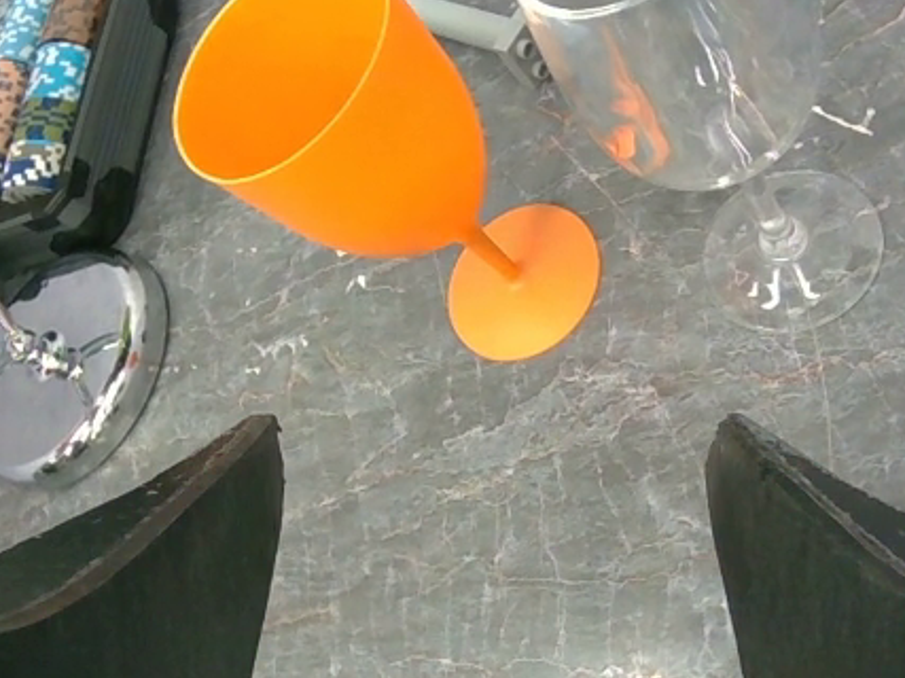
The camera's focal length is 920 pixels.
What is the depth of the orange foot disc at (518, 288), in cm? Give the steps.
Real size ≈ 7.4 cm
Endpoints: (464, 343), (584, 223)
Apparent size = sqrt((584 - 464)^2 + (343 - 223)^2) = 170 px
Depth = focal length * real size / apparent size = 920 * 7.4 / 170 = 40.0 cm
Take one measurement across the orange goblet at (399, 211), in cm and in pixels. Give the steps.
Real size ≈ 18.1 cm
Endpoints: (233, 1), (516, 358)
Apparent size = sqrt((516 - 233)^2 + (358 - 1)^2) = 456 px
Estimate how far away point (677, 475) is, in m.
0.340
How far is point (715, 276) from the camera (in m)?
0.363
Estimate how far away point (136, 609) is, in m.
0.089
